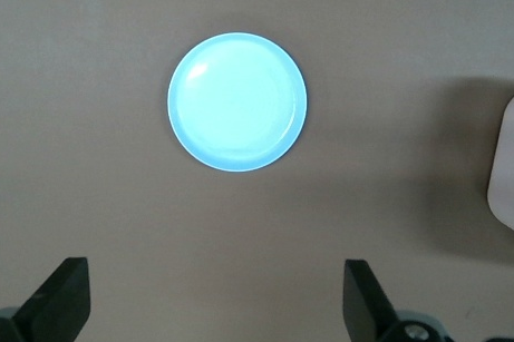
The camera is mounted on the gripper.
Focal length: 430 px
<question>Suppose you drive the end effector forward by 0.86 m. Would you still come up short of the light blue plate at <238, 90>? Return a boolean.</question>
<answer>false</answer>
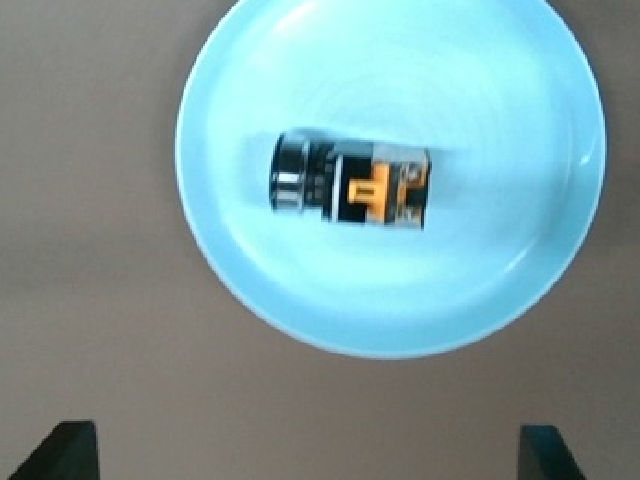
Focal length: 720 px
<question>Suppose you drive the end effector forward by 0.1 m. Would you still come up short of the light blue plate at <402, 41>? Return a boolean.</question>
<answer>true</answer>
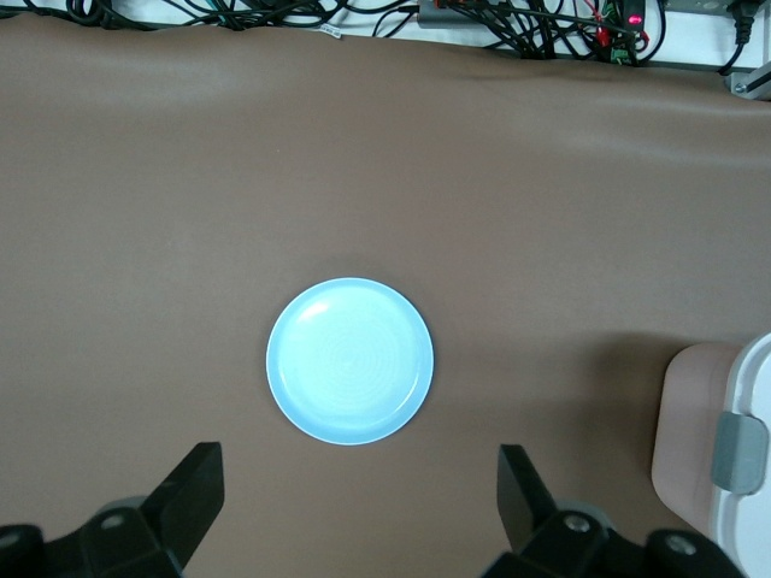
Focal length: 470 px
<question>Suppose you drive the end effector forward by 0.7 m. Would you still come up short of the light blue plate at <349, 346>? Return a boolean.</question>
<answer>false</answer>
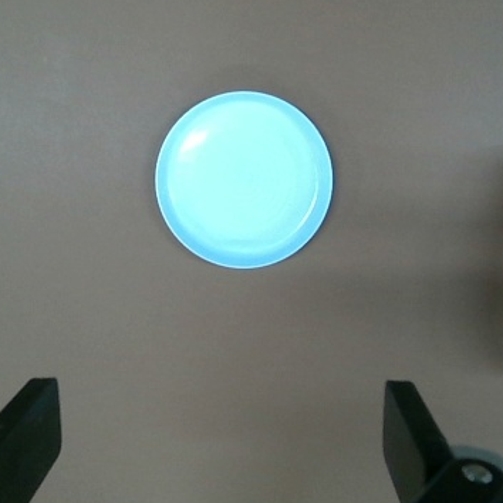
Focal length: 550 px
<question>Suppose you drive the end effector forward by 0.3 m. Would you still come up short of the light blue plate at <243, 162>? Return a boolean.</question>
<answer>true</answer>
